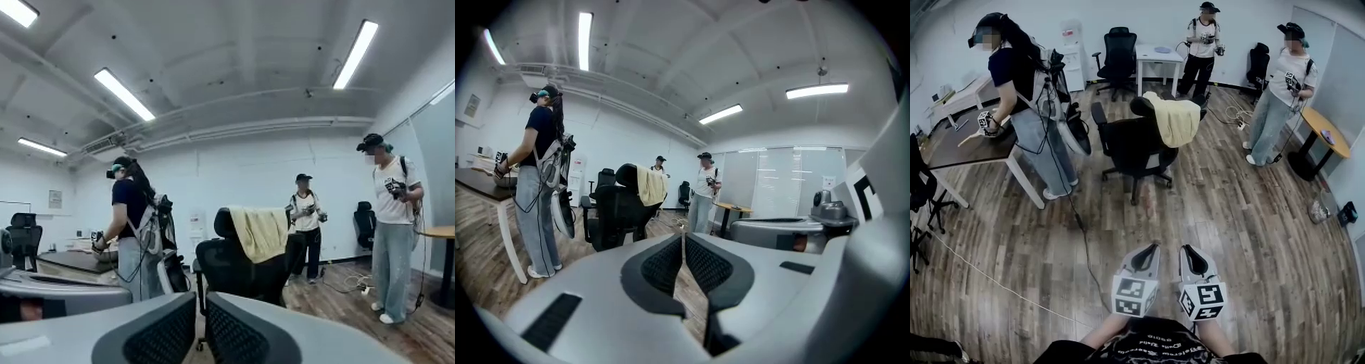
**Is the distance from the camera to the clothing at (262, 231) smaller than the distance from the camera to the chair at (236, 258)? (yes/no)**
Yes.

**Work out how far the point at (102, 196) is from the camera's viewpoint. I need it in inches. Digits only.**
147.5

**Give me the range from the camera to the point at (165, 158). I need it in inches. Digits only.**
145.9

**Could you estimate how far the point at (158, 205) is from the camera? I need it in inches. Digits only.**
41.2

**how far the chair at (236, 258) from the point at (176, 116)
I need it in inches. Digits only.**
135.0

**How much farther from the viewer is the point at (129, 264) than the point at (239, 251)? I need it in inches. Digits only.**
7.2

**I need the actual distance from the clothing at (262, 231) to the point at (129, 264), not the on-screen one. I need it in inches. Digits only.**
34.9

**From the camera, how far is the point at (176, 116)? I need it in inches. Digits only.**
133.2

